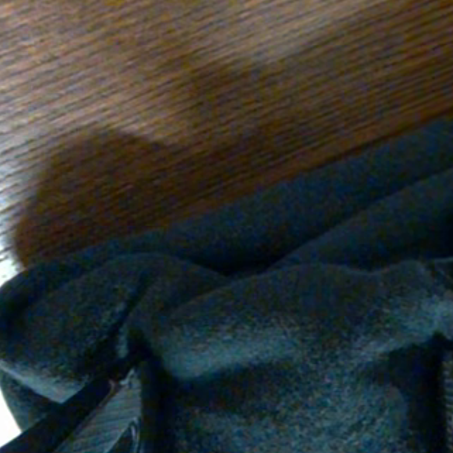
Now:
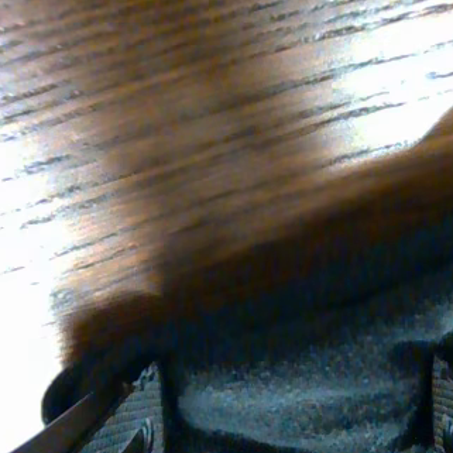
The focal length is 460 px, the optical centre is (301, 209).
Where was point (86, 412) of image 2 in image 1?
on the gripper
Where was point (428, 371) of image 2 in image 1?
on the gripper
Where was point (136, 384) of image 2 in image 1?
on the gripper
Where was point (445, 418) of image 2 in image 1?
on the gripper
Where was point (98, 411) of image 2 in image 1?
on the gripper
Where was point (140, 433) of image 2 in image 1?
on the gripper
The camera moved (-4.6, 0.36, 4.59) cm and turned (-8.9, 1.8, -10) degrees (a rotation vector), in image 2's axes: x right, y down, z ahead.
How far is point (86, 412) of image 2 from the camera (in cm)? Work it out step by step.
Same point in image 1: it moves with the camera, so can't triangulate
Estimated depth: about 6.6 cm
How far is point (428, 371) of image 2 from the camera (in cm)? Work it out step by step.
Same point in image 1: it moves with the camera, so can't triangulate
Estimated depth: about 9.2 cm
